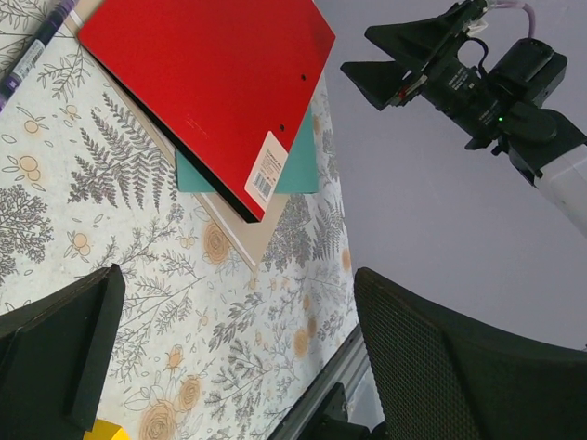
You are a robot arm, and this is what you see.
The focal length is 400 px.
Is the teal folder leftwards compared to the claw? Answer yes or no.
no
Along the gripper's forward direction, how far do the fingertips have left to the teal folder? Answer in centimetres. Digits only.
27.9
